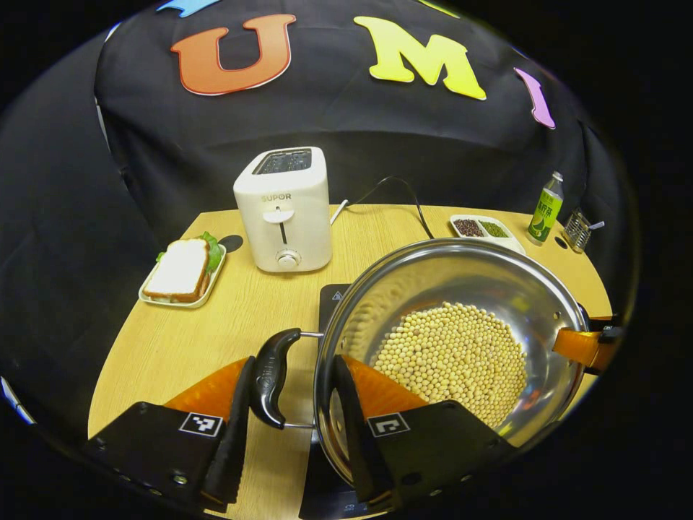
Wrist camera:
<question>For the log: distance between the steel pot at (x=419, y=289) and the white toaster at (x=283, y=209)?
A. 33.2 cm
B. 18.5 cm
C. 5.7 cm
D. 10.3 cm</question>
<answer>B. 18.5 cm</answer>
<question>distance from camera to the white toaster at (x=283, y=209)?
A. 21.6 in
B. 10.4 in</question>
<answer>B. 10.4 in</answer>
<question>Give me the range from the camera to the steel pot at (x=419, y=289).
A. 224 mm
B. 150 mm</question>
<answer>A. 224 mm</answer>
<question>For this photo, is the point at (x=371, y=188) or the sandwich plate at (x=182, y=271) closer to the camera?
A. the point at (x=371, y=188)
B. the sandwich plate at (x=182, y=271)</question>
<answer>B. the sandwich plate at (x=182, y=271)</answer>
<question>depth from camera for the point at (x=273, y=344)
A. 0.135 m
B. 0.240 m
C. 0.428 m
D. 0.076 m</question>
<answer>A. 0.135 m</answer>
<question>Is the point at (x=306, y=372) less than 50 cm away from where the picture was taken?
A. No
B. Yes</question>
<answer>B. Yes</answer>
